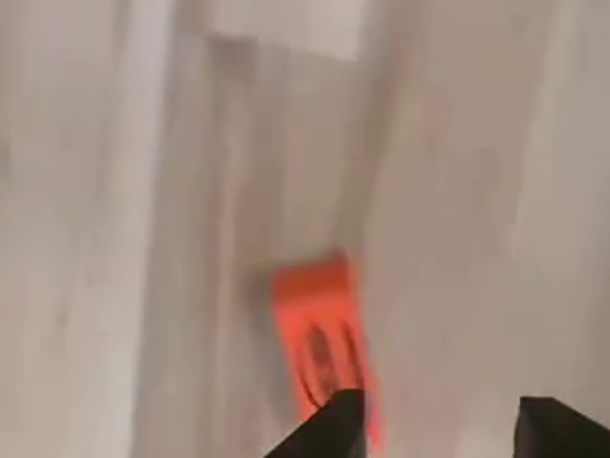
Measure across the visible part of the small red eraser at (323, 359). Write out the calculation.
Physical size ≈ 2.0 cm
Opposite edges: (288, 366), (365, 351)
Apparent size = √((365 − 288)² + (366 − 351)²) = 78 px
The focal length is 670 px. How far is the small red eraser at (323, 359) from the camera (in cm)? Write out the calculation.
Distance from the camera = focal length × physical size / apparent size = 670 × 2.0 / 78 = 17.2 cm
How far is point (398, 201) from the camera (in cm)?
16.4
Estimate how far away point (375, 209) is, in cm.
16.5
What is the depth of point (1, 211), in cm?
16.3
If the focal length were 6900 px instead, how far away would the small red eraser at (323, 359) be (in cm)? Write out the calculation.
Distance from the camera = focal length × physical size / apparent size = 6900 × 2.0 / 78 = 176.9 cm
